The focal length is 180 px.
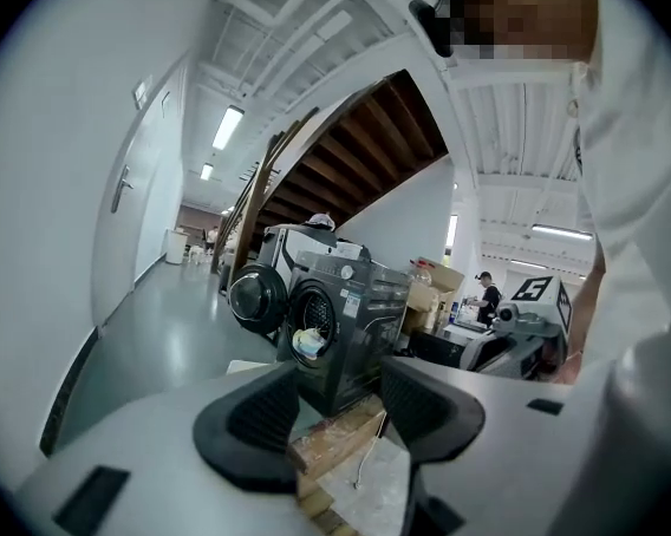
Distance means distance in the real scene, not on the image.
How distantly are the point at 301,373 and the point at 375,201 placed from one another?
237.4 centimetres

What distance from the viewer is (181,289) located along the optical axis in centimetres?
203.7

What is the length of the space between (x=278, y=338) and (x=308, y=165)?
5.886 ft

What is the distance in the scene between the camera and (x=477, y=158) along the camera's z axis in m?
1.791

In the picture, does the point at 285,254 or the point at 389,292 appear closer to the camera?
the point at 389,292

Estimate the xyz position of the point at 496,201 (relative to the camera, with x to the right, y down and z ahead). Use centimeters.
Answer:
(288.5, -119.7, 243.3)

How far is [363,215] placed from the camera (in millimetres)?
2639

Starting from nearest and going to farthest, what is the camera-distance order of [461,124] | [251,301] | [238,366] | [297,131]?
[238,366] < [251,301] < [461,124] < [297,131]

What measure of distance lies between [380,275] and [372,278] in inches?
2.85

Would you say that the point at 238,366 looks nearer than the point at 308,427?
No

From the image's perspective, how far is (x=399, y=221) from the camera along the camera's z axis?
7.392 feet

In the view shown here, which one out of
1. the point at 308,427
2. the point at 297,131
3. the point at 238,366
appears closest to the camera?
the point at 308,427

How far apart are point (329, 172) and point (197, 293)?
93.89 inches

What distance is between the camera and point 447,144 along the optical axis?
1542 millimetres

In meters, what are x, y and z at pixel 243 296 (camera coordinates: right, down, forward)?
(-0.593, 0.188, 1.078)

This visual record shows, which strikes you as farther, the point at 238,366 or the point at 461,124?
the point at 461,124

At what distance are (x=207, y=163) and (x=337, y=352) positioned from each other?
458.3cm

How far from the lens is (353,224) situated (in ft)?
8.976

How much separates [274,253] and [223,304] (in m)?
1.231

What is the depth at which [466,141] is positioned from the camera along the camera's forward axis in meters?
1.373

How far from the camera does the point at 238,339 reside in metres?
1.400

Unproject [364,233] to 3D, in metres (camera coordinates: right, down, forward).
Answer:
(0.429, -0.518, 2.599)

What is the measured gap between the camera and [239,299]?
111.1 centimetres
